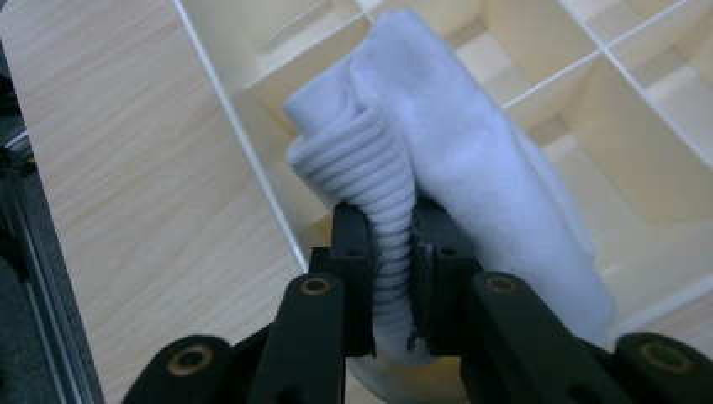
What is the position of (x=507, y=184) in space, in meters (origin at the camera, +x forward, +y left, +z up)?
(0.091, -0.038, 0.005)

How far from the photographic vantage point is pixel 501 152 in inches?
3.63

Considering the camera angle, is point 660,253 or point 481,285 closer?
point 481,285

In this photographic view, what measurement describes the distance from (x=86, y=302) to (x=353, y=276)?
19.6cm

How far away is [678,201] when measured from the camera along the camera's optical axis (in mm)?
130

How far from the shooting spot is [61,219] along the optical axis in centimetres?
21.3

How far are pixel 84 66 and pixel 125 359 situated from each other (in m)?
0.184

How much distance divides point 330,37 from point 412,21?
0.066 meters

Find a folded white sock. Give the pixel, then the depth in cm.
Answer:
[454, 143], 9.5 cm

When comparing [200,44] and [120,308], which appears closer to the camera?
[200,44]

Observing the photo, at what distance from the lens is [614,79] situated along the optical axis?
124 millimetres

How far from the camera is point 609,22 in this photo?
0.563 ft

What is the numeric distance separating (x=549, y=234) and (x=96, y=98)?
0.854 ft

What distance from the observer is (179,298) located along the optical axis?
18.8 cm

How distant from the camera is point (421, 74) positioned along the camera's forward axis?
9.6 centimetres

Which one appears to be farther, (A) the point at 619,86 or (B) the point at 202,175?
(B) the point at 202,175

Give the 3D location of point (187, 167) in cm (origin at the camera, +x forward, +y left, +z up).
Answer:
(20.3, 9.4, 1.9)

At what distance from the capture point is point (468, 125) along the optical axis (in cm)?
9.4

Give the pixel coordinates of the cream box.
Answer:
(253, 79)
